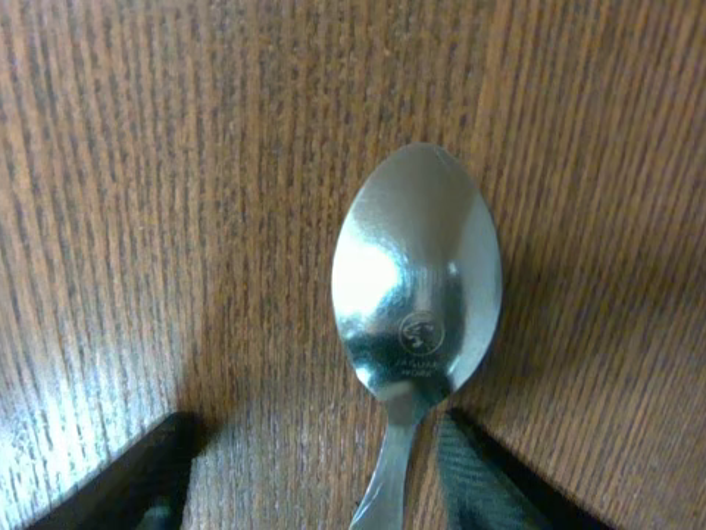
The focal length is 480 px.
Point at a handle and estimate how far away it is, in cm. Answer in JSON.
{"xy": [378, 495], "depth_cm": 8.7}
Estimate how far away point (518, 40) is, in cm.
7.4
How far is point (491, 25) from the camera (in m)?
0.07
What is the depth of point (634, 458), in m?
0.11
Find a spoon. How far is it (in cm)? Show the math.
Position in the image: (416, 255)
Opposite edges: (341, 337), (491, 337)
Apparent span = 491 - 341 = 150 px
Real span ≈ 2.5 cm
Depth = focal length * real span / apparent span = 480 * 2.5 / 150 = 8.0 cm
